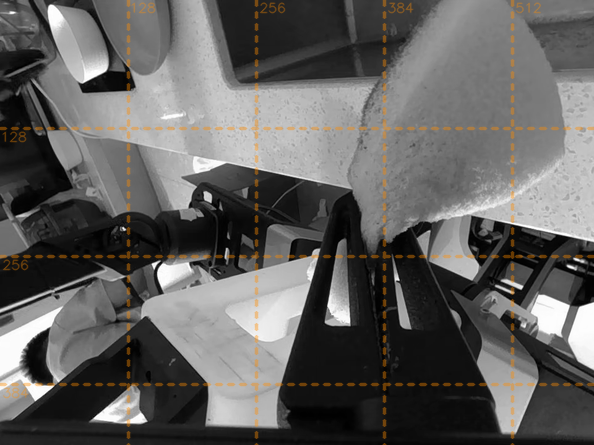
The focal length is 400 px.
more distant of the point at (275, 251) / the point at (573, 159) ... the point at (275, 251)
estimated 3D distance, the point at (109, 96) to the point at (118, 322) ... 29 in
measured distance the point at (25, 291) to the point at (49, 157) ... 39 in
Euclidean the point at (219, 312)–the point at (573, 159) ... 11 in
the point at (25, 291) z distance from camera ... 19 in
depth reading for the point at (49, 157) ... 52 in
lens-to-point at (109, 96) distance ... 32 in
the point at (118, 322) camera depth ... 50 in
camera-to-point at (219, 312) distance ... 13 in
